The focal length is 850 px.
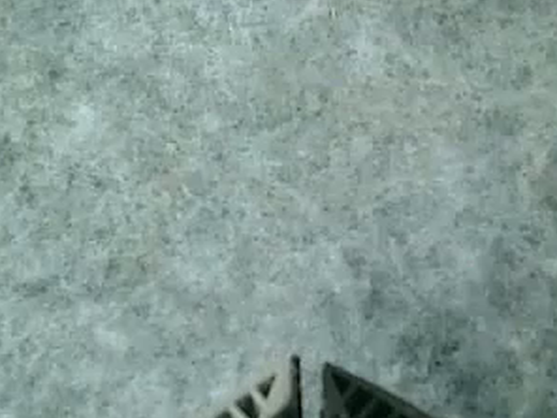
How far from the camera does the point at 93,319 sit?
0.16 m

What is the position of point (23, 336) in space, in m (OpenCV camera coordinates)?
(-0.047, 0.024, 0.166)

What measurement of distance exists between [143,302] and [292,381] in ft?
0.15

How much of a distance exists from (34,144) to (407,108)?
7.4cm

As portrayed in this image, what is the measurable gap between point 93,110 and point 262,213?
0.04 m

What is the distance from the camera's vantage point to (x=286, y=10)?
174 millimetres

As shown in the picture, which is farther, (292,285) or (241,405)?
(292,285)

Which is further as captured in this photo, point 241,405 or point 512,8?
point 512,8

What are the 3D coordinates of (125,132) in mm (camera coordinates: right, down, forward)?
(-30, -15, 174)

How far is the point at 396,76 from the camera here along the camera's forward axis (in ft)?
0.54

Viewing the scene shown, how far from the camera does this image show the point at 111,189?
0.561ft

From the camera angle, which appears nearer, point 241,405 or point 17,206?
point 241,405

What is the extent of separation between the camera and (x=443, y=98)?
0.528 feet

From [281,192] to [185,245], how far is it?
2.1 centimetres

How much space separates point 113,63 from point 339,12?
0.05m

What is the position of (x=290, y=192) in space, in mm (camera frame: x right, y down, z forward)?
(2, -3, 162)

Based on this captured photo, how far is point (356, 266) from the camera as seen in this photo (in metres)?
0.15

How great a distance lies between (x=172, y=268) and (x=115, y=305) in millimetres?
12

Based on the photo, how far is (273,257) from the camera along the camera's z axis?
6.26 inches

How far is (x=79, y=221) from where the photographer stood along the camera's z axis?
0.559ft

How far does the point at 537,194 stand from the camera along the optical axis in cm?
15.1
